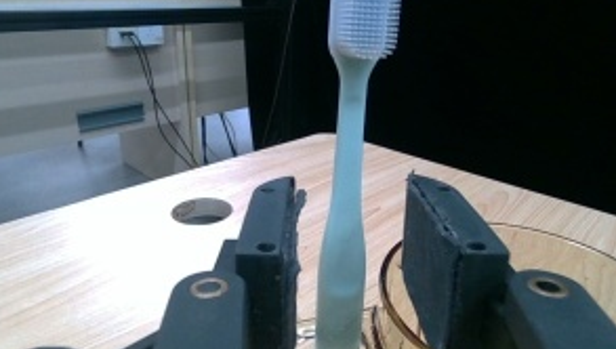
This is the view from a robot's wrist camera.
1. What's the depth to point (120, 114)? No need to be exact.
141 cm
2. Tell me how far into the scene point (198, 236) sits, measured from the camera. No need to be exact.
34 cm
3. Point (171, 223) and point (291, 78): which one is nearer to the camera?
Point (171, 223)
4. What depth would a depth sensor at the camera report for point (354, 230)? No need to be exact.
9 cm
5. What distance is point (305, 28) from the camera at? No need to be exact.
130 cm
6. For this image, determine the depth of point (236, 316). No need to be exact.
6 cm
7. Find the distance between point (120, 114) and point (305, 28). No need to be exact.
62 cm
